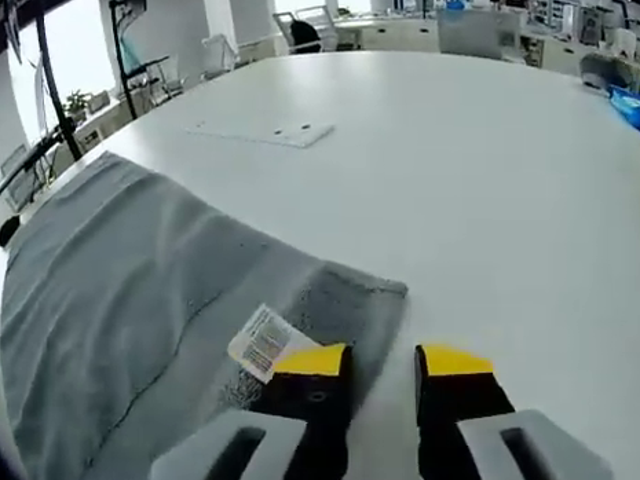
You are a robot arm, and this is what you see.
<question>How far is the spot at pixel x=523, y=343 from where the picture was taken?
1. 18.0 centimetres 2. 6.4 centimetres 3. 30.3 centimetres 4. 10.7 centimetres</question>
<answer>4.</answer>
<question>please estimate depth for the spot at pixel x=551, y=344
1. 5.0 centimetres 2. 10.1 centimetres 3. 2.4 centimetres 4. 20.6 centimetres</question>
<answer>2.</answer>
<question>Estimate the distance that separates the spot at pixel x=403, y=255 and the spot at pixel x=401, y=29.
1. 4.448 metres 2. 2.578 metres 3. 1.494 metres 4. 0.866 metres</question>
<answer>2.</answer>
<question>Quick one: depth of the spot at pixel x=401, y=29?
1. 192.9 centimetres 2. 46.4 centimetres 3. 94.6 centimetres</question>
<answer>1.</answer>
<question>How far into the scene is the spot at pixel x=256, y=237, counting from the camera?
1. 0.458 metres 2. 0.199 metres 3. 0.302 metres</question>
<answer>2.</answer>
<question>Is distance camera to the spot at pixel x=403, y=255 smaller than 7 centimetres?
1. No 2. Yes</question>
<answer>1.</answer>
